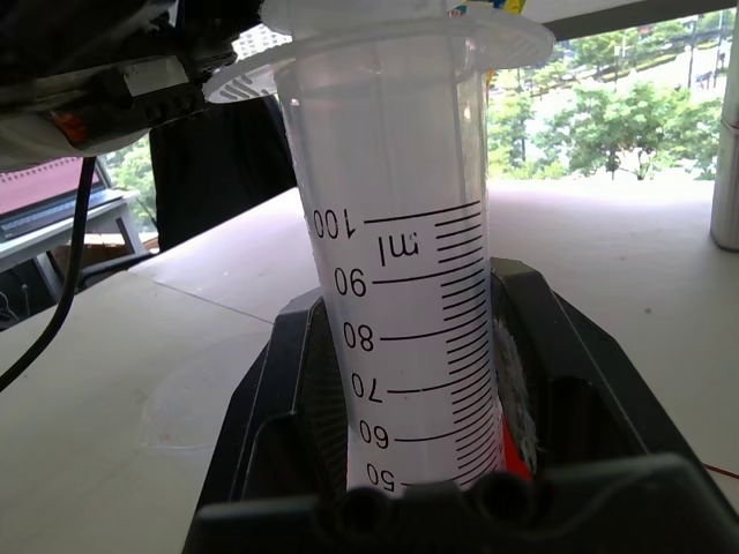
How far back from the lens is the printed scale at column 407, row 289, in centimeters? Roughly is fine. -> 8
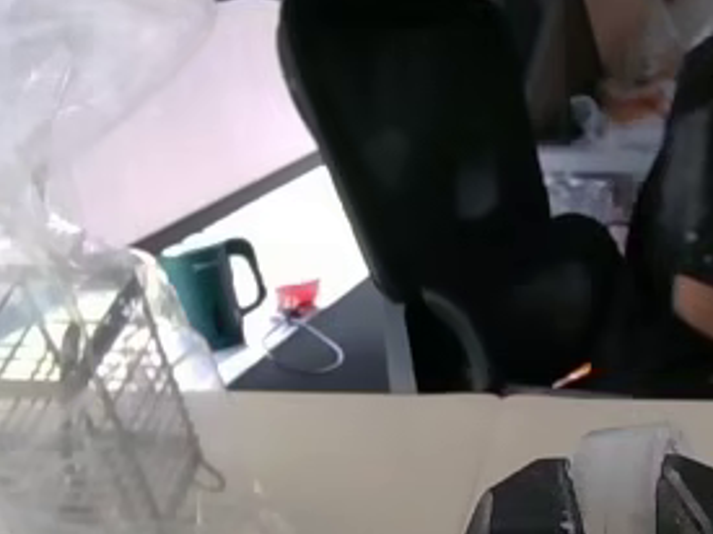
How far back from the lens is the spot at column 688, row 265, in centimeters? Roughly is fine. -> 91
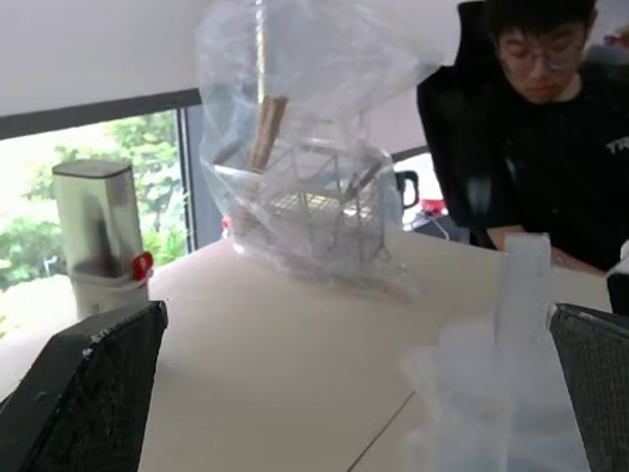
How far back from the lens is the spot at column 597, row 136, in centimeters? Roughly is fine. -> 103
